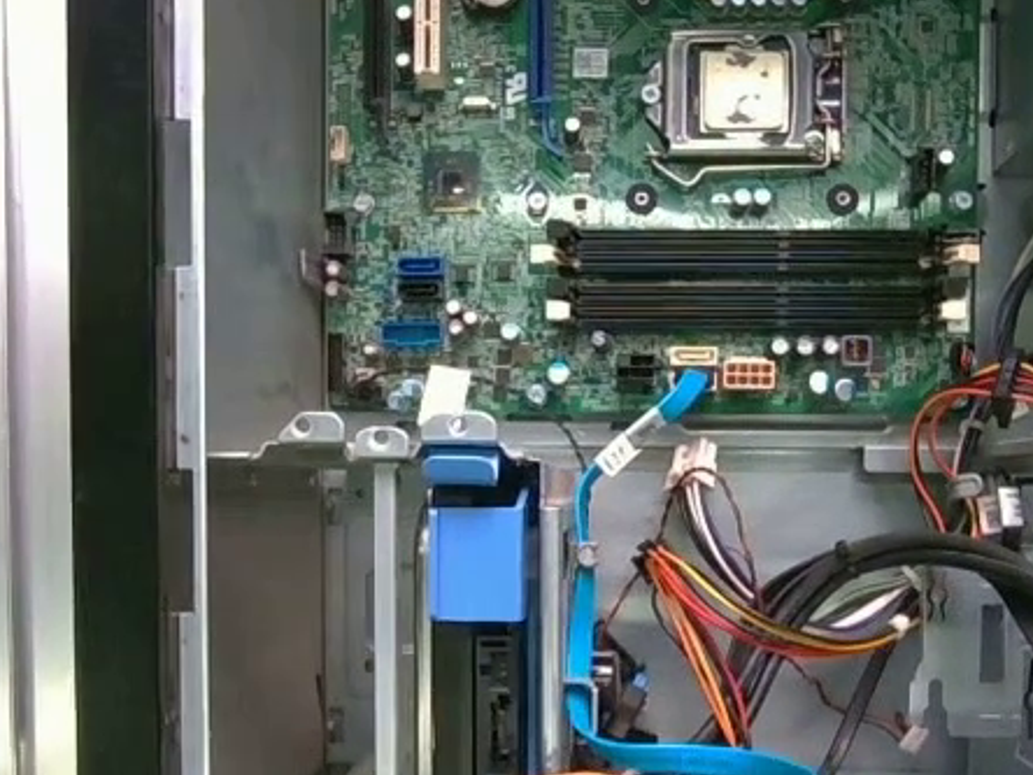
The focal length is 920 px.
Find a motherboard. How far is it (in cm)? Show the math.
Location: (622, 168)
Edge pixels: (326, 182), (975, 182)
Size in pixels = 975 - 326 = 649 px
Real size ~ 24.8 cm
Distance = focal length * real size / size in pixels = 920 * 24.8 / 649 = 35.2 cm
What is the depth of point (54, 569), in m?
0.38
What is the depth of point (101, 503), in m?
0.20
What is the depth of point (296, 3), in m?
0.33
